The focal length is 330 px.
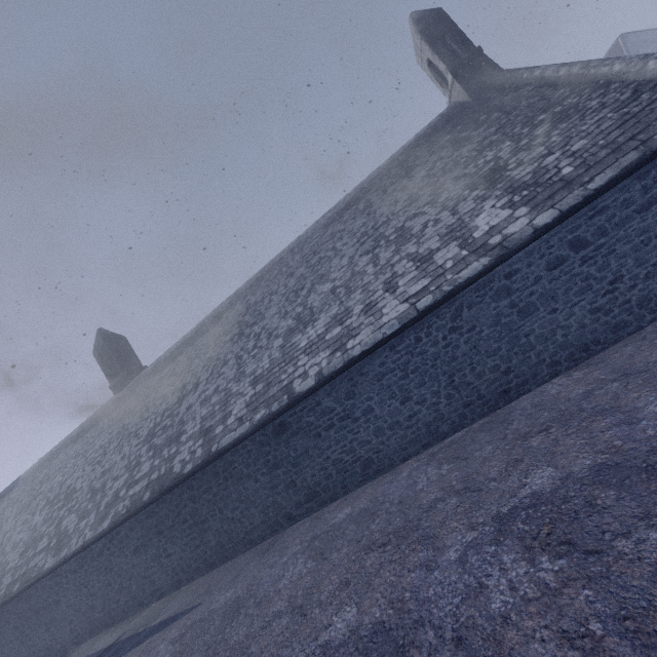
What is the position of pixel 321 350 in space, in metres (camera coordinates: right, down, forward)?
(-0.19, 0.63, 9.31)

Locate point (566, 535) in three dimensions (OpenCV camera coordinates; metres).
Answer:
(2.53, 2.20, 3.50)

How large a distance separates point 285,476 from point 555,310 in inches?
312

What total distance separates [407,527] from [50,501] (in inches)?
736

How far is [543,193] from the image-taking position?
754cm

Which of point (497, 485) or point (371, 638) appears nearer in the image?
point (371, 638)

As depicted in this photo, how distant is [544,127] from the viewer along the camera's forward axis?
8852mm

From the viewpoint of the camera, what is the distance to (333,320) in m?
9.80

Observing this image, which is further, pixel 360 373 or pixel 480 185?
pixel 480 185

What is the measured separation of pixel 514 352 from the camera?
743cm

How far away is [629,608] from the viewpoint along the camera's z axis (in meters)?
2.56

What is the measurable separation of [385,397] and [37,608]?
623 inches

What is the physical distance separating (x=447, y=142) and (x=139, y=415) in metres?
17.5

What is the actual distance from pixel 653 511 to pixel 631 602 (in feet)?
3.24

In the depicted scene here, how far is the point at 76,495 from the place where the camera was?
1439cm

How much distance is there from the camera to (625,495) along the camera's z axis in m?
3.48

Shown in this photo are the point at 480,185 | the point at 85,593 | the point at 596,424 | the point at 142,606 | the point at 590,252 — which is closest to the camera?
the point at 596,424

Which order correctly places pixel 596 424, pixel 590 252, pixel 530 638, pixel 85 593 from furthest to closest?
pixel 85 593
pixel 590 252
pixel 596 424
pixel 530 638

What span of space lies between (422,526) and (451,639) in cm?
207

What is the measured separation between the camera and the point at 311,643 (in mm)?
4434

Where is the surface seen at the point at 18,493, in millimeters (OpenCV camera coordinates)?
(-18976, 10102, 20141)

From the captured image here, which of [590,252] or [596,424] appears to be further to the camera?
[590,252]

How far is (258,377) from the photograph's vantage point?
1059 cm
